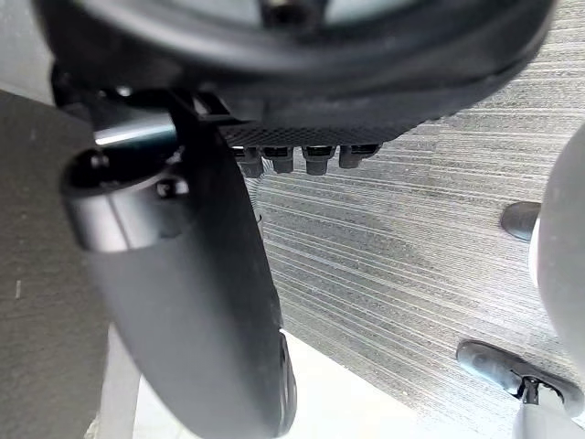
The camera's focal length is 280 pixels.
[request] What is the distance between the camera and the spot at (x=305, y=279)?
[reply] It's about 82.3 centimeters away.
[request] distance from camera to the spot at (x=377, y=327)?
[reply] About 69.6 centimeters.
[request] depth of the spot at (x=318, y=217)
[reply] 80.1 centimeters, roughly.
[request] Give me the depth of the spot at (x=372, y=222).
[reply] I'd estimate 70.6 centimeters.
[request] ok so the spot at (x=263, y=299) and the spot at (x=509, y=103), which one is further away from the camera in this shot
[reply] The spot at (x=509, y=103) is the more distant one.
[request] How far apart, point to point, are the spot at (x=509, y=103) and the spot at (x=318, y=217)?
[reply] It comes to 49.3 centimeters.
[request] Find the depth of the spot at (x=457, y=173).
[reply] 59.6 centimeters from the camera.
